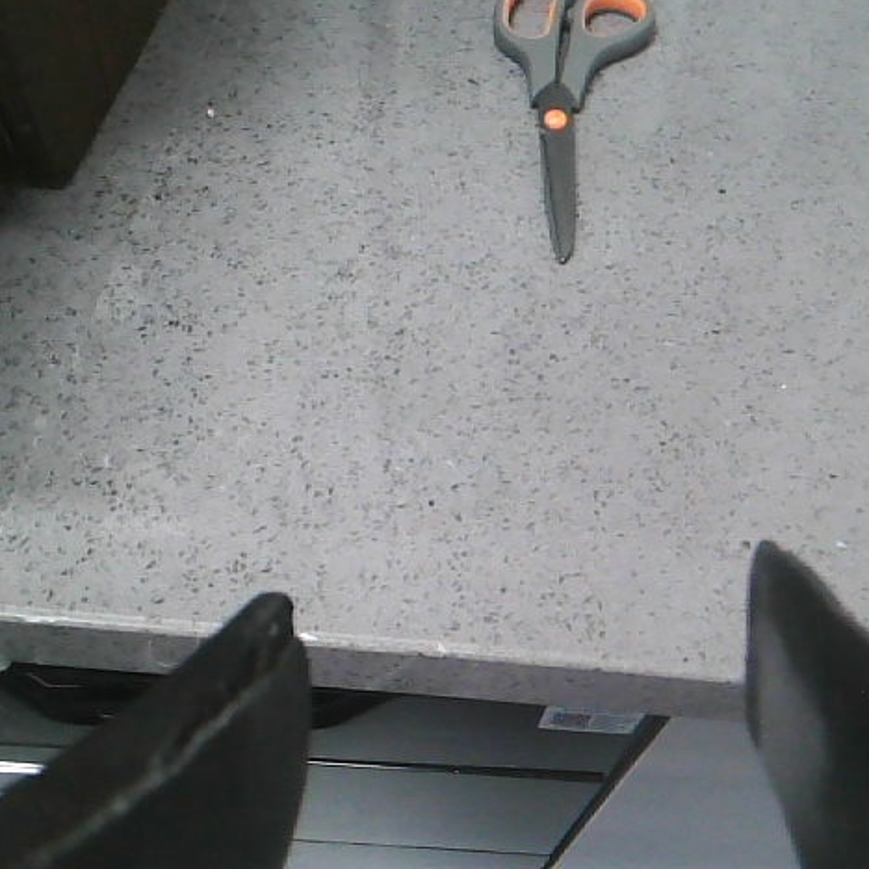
The scissors lie ahead of the gripper tips, along the gripper axis, by 339 millimeters.
The TCP must translate sideways to align with the scissors, by 14 millimeters to the right.
Viewed through the wrist-mounted camera, the scissors are displaced vertically from the gripper's boresight by 57 millimeters up.
